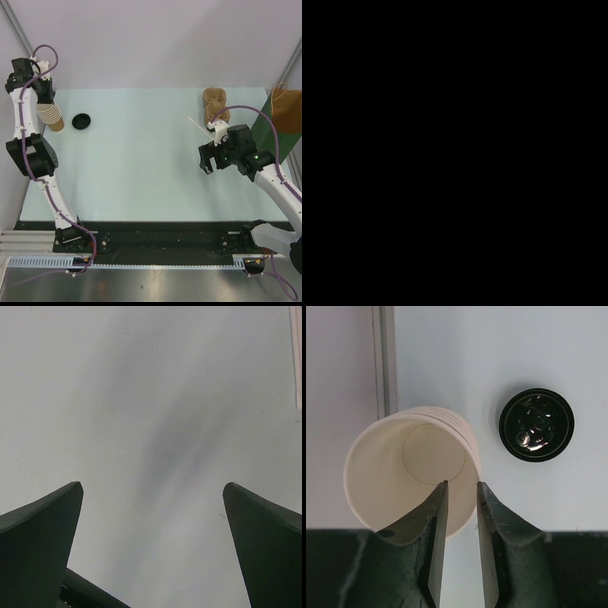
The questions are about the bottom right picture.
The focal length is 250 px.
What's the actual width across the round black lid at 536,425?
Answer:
9.2 cm.
